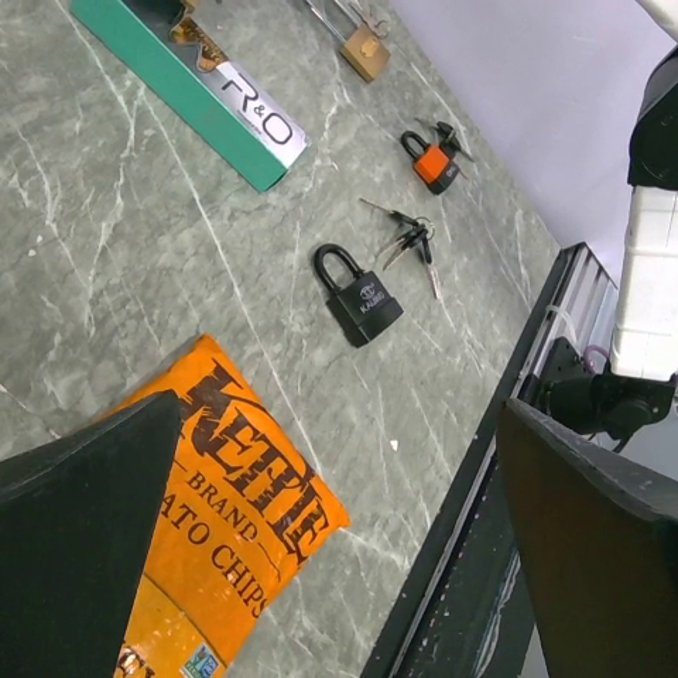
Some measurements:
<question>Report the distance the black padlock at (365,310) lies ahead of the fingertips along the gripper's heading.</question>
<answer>About 23.3 cm</answer>
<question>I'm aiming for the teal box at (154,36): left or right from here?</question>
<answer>Left</answer>
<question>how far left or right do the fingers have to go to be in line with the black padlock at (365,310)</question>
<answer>0.8 cm right</answer>
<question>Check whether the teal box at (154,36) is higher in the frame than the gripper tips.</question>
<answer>Yes</answer>
